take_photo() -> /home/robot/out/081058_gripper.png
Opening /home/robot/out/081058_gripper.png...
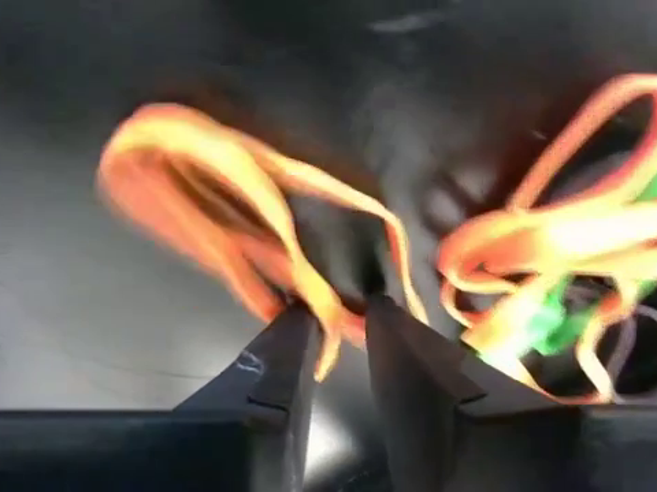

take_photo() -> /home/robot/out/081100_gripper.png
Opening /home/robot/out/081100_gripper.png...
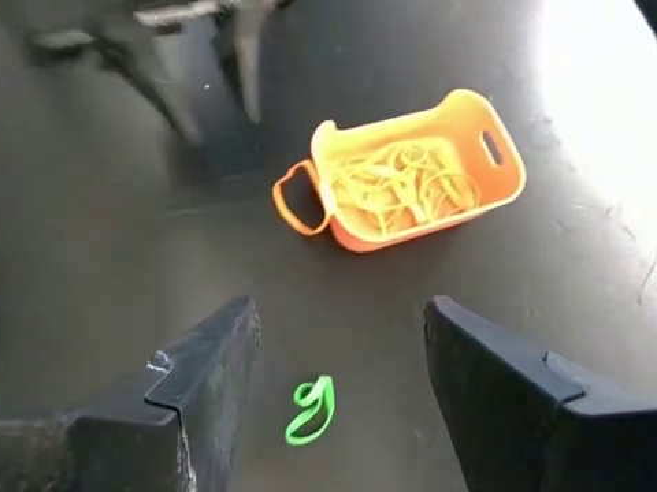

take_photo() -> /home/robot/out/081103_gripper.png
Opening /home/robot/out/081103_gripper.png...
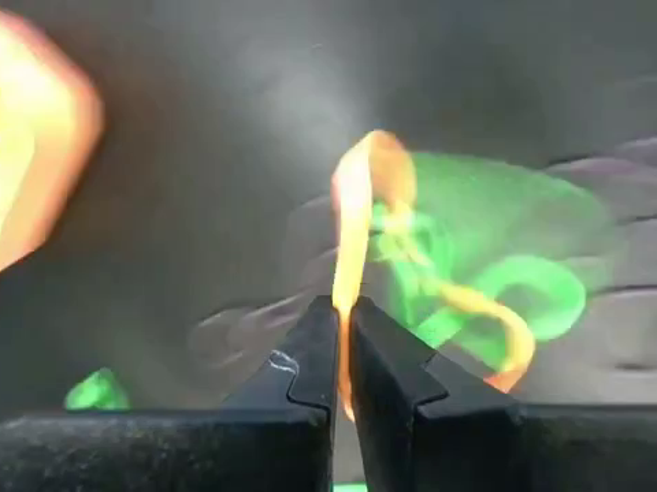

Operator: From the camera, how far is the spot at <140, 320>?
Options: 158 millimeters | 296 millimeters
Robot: 296 millimeters
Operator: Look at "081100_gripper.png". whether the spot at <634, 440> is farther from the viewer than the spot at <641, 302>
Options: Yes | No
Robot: No
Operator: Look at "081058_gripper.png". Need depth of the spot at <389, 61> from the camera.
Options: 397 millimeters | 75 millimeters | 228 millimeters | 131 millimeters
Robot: 75 millimeters
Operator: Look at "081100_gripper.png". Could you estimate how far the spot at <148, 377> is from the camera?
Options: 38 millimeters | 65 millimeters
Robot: 65 millimeters
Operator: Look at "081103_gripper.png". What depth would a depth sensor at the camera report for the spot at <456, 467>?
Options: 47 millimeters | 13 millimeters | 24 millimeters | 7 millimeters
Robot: 47 millimeters
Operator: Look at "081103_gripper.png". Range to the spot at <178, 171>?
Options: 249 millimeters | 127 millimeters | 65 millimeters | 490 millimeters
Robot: 249 millimeters
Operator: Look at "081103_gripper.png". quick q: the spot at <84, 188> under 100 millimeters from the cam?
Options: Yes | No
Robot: No
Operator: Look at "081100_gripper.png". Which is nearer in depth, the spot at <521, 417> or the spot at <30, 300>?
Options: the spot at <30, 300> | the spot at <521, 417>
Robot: the spot at <521, 417>
